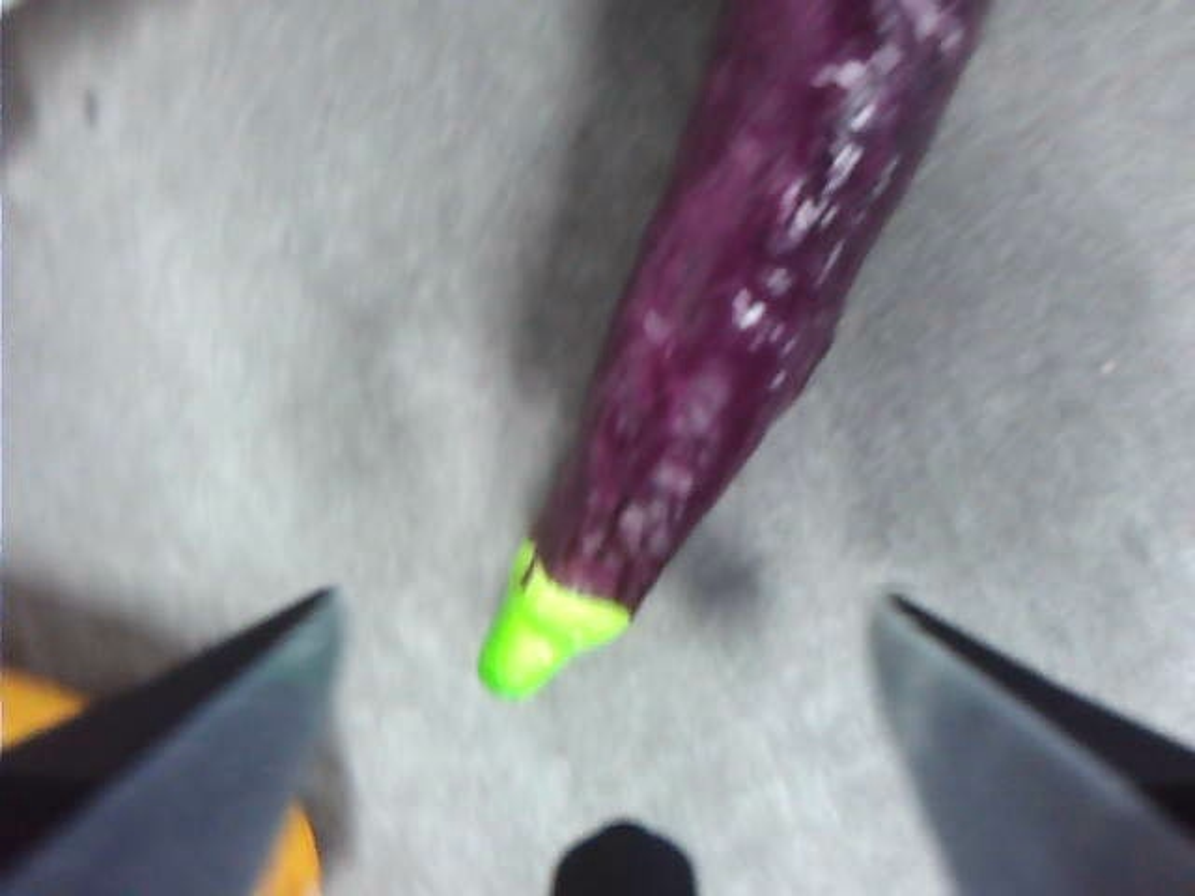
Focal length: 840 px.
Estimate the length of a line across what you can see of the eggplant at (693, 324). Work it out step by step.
Physical size ≈ 3.3 cm
Opposite edges: (625, 292), (807, 378)
Apparent size = √((807 − 625)² + (378 − 292)²) = 201 px
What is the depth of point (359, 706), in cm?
17.2
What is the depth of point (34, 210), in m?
0.181
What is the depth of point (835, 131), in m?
0.119
